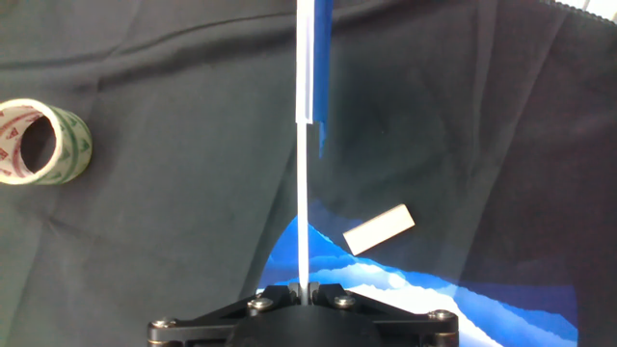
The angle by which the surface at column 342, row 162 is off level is 0 deg.
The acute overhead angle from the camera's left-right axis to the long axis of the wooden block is 26 deg.
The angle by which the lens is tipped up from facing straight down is 2 deg.
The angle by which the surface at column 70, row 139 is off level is 87 deg.
